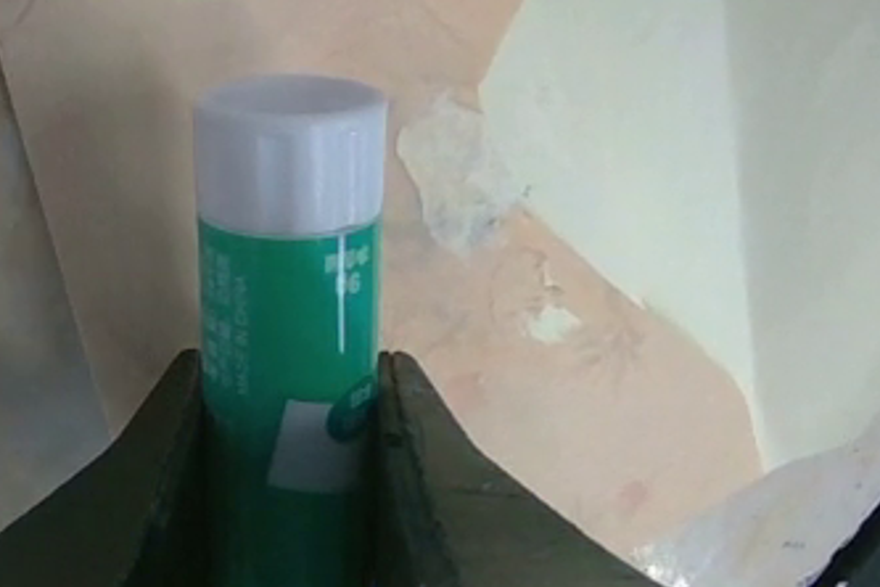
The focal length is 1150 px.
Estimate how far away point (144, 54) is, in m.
0.141
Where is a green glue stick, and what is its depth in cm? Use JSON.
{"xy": [289, 130], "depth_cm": 10.8}
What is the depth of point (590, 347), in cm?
18.3
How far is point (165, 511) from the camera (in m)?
0.096
